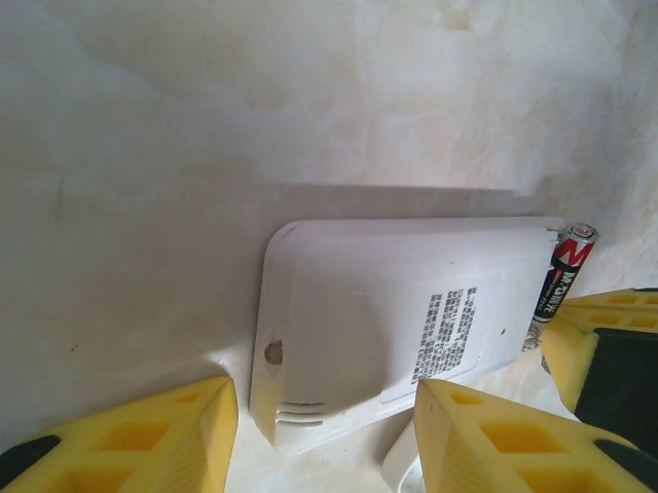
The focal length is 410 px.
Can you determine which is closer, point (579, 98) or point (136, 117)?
point (136, 117)

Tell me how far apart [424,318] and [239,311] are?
0.043 meters

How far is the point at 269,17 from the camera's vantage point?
0.072 m

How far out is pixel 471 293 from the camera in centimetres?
10.6

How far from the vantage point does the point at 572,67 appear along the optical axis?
5.31 inches

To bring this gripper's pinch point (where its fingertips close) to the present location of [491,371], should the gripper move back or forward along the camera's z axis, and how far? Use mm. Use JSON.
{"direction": "forward", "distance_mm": 35}

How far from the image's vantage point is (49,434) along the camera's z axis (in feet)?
0.211

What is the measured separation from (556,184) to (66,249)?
0.160m

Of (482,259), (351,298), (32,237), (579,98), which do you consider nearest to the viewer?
(32,237)

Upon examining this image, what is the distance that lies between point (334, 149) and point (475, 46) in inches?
2.01

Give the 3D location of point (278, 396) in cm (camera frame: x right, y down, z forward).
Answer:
(-0.9, 3.1, 8.4)

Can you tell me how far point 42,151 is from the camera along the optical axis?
5.9 cm

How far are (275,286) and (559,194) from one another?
13.0cm

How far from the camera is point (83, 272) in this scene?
68 mm

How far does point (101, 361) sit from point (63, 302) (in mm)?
14

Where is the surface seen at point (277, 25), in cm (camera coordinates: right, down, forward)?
(-0.8, -4.1, 7.4)

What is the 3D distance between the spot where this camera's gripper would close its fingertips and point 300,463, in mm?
36

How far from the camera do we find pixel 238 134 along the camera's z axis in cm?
7.6

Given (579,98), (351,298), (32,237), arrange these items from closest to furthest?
(32,237)
(351,298)
(579,98)

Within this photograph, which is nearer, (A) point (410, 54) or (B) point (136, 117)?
(B) point (136, 117)

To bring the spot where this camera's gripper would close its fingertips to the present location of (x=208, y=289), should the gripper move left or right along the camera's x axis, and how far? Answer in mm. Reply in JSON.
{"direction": "left", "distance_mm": 24}

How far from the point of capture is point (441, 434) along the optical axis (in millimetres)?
75

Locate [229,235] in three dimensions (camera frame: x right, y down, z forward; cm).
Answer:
(-1.8, -0.3, 8.1)

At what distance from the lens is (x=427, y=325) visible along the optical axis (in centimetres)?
9.8

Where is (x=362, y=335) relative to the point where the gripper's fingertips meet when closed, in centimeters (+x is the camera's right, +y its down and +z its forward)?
(0.8, -1.6, -0.7)

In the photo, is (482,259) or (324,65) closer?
(324,65)

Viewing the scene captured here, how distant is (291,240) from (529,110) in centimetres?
9.6
